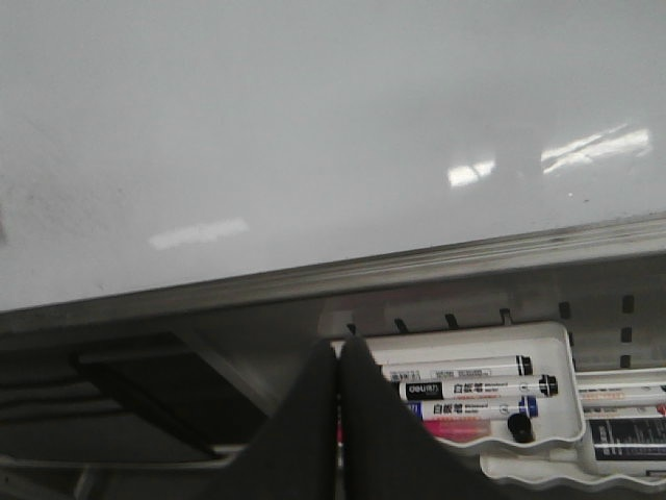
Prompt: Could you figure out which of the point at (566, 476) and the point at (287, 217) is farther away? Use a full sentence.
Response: Looking at the point at (566, 476) and the point at (287, 217), the one further back is the point at (566, 476).

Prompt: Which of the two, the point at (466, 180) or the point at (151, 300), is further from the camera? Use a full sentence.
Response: As for the point at (466, 180) and the point at (151, 300), the farther away is the point at (151, 300).

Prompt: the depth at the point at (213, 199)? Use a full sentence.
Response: The camera sees the point at (213, 199) at a depth of 31.4 centimetres.

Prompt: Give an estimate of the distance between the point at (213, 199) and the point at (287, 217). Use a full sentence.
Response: The straight-line distance between the point at (213, 199) and the point at (287, 217) is 5.0 centimetres.

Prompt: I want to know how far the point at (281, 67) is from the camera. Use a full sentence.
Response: Relative to the camera, the point at (281, 67) sits at a depth of 28.5 centimetres.

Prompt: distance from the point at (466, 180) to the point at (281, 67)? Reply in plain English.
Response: Straight-line distance, the point at (466, 180) to the point at (281, 67): 12.0 centimetres.

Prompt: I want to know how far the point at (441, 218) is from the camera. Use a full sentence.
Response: The distance between the lens and the point at (441, 218) is 27.1 centimetres.

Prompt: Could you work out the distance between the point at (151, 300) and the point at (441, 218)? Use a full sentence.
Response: The direct distance between the point at (151, 300) and the point at (441, 218) works out to 19.9 centimetres.

